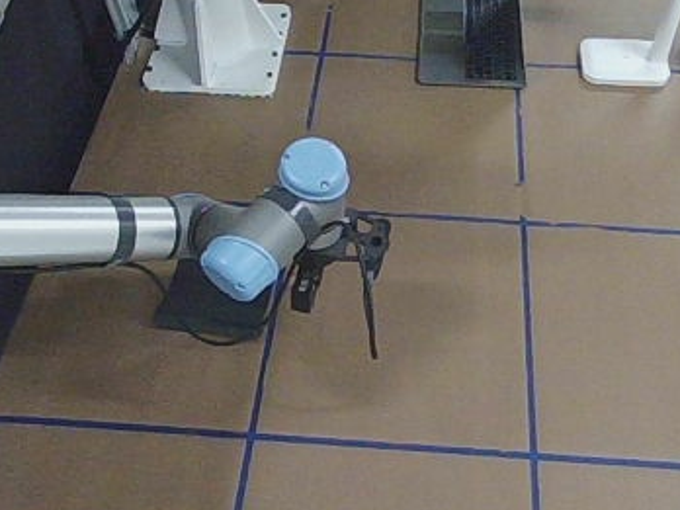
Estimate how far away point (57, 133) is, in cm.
143.7
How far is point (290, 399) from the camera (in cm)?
105.6
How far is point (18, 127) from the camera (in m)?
1.27
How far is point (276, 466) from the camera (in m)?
1.00
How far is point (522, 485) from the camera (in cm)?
98.3
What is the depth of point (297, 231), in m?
0.80
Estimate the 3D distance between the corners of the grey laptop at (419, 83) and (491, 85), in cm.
14.4
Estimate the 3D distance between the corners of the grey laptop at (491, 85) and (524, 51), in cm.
11.9
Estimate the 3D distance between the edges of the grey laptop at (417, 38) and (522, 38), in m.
0.22
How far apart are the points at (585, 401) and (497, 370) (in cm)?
13.4
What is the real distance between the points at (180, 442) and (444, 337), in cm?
41.5
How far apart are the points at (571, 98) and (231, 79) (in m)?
0.67
